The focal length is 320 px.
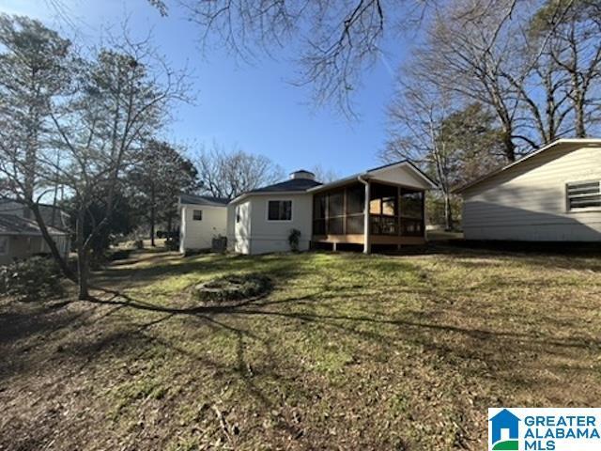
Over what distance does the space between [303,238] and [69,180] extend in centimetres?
897

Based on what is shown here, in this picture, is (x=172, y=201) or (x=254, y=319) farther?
(x=172, y=201)

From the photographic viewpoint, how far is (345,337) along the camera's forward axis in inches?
186

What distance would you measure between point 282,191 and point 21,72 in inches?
381

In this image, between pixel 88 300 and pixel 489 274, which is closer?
pixel 489 274

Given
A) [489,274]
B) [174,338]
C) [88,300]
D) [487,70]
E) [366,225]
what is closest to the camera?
[174,338]

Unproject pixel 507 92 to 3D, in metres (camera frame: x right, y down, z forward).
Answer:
(10.62, -6.81, 16.42)

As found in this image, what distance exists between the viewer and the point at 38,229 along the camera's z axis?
2127 centimetres

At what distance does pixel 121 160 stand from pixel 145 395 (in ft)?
24.0

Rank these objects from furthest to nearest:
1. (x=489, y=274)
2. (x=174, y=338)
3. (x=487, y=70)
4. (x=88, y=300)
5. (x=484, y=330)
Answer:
(x=487, y=70), (x=88, y=300), (x=489, y=274), (x=174, y=338), (x=484, y=330)

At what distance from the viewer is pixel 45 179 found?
920cm

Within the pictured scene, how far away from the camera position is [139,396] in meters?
3.93

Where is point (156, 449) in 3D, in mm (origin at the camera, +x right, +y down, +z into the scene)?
(-1356, 2108, 3014)

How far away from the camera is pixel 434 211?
2266 centimetres

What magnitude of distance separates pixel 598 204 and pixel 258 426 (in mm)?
12175

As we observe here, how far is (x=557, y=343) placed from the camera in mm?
4062

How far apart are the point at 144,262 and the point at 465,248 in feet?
54.5

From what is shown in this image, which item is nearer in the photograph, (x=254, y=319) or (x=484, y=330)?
(x=484, y=330)

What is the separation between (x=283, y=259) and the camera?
1182 cm

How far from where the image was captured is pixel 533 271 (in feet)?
24.4

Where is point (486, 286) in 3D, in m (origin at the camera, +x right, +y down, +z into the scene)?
(3.79, 1.23, 6.52)

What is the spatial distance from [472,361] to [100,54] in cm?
1089

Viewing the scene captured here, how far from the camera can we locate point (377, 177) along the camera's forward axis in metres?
11.7
